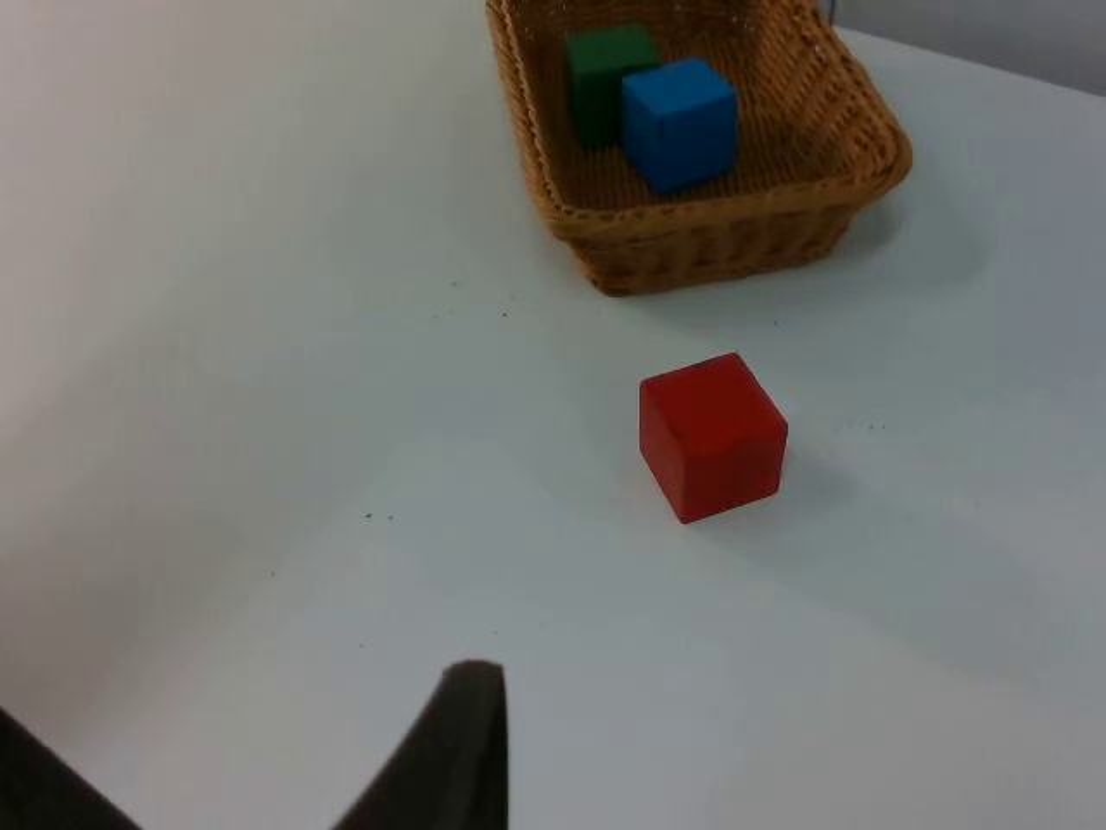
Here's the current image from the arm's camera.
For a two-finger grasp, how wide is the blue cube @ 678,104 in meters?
0.07 m
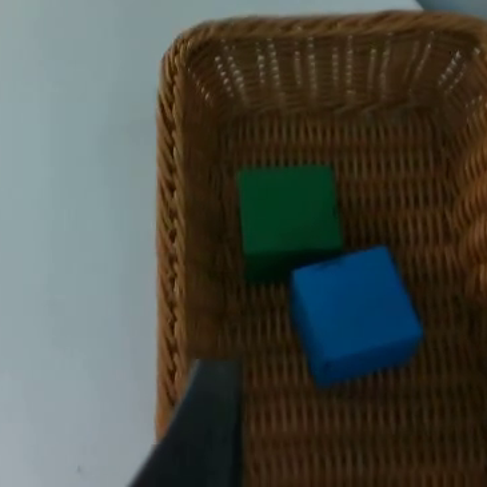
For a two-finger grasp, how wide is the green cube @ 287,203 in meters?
0.05 m
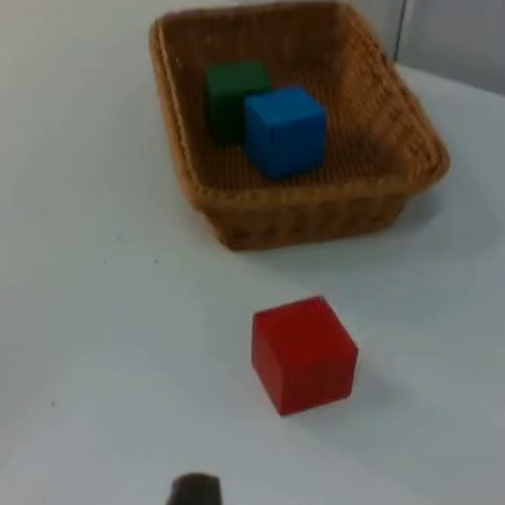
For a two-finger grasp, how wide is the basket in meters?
0.20 m
